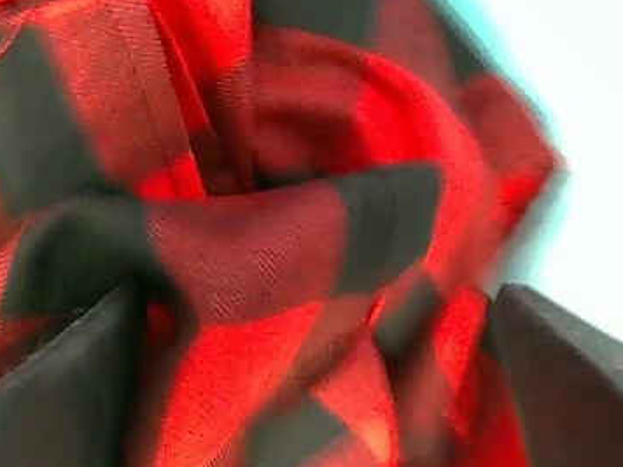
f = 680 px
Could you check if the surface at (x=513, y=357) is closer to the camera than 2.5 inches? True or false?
false
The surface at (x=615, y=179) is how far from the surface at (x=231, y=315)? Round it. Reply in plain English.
The distance separating the surface at (x=231, y=315) and the surface at (x=615, y=179) is roughly 7 inches.
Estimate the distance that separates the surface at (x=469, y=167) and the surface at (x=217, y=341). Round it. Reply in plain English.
The distance of the surface at (x=469, y=167) from the surface at (x=217, y=341) is about 3 inches.
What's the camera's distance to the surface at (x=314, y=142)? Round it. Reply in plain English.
The image puts the surface at (x=314, y=142) at a depth of 6 inches.
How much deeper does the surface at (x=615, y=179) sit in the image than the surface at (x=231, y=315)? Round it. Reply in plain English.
The extra depth of the surface at (x=615, y=179) over the surface at (x=231, y=315) is 5 inches.
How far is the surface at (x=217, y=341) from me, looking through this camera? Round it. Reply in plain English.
The camera depth at the surface at (x=217, y=341) is 5 inches.
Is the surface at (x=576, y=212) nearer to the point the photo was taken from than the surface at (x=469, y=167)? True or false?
false
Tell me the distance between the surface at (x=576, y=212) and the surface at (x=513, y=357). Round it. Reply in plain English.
Straight-line distance, the surface at (x=576, y=212) to the surface at (x=513, y=357): 5 inches.
